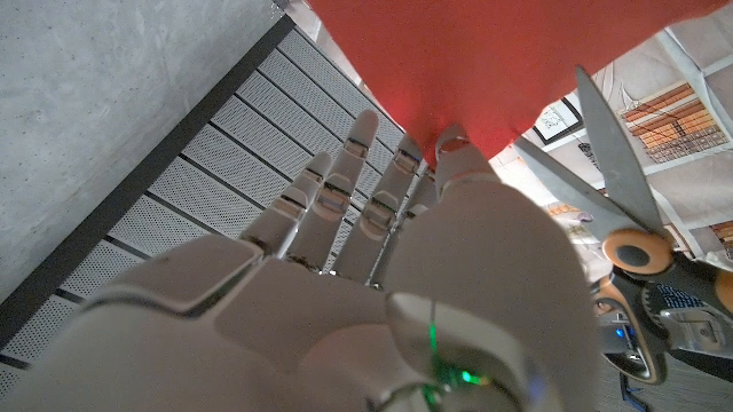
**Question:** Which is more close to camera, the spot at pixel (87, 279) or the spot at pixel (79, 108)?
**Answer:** The spot at pixel (79, 108) is in front.

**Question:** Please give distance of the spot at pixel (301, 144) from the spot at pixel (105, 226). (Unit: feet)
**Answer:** The distance is about 2.9 feet.

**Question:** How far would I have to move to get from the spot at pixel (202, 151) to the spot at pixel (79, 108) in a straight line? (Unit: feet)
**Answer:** roughly 1.8 feet

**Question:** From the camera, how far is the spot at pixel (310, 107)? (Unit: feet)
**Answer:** Roughly 5.0 feet from the viewpoint.

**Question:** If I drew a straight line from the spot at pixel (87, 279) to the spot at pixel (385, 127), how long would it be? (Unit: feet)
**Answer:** roughly 5.2 feet

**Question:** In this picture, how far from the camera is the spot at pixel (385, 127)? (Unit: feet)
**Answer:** Somewhere near 5.6 feet.

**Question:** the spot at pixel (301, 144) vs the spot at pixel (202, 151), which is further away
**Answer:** It would be the spot at pixel (301, 144).

